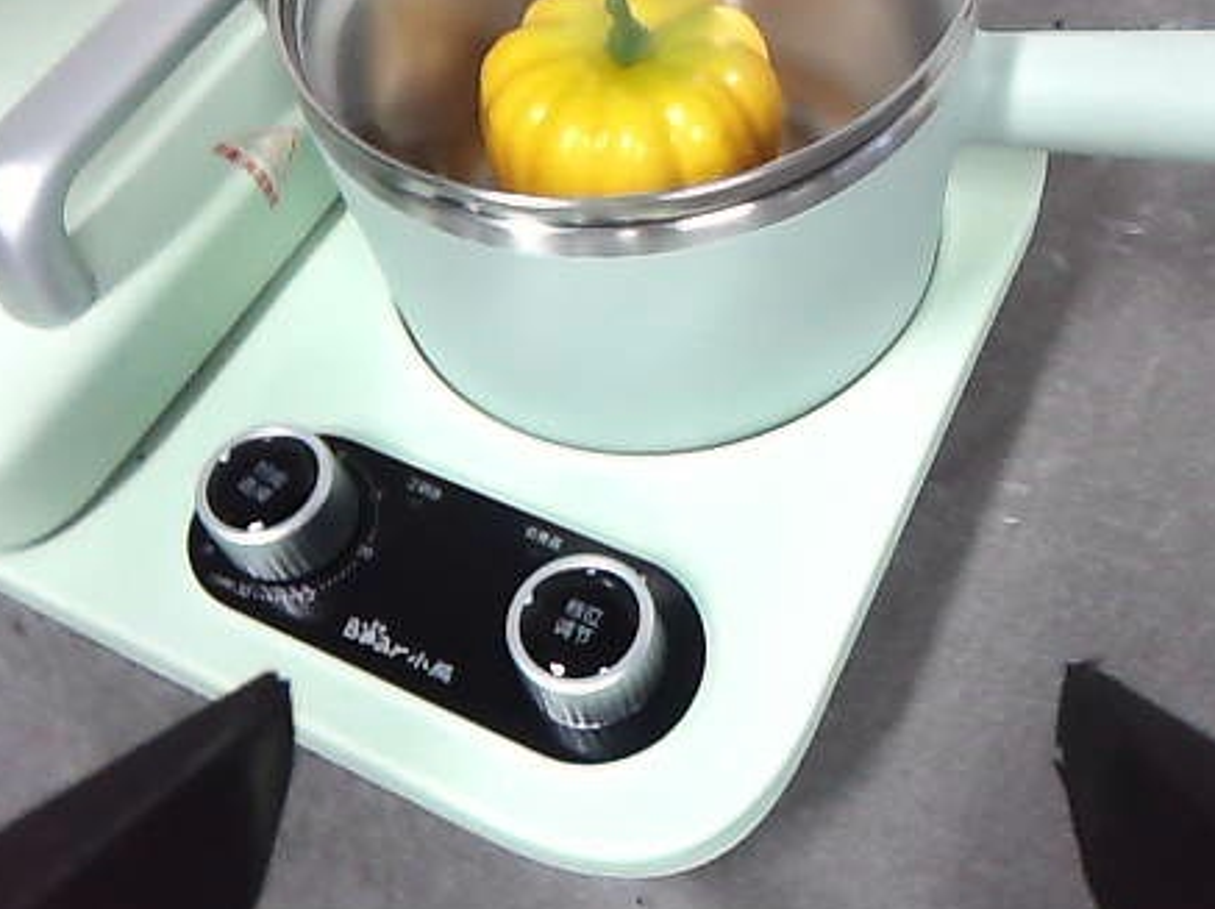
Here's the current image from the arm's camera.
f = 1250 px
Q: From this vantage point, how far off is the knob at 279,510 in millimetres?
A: 291
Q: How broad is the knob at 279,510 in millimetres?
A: 32
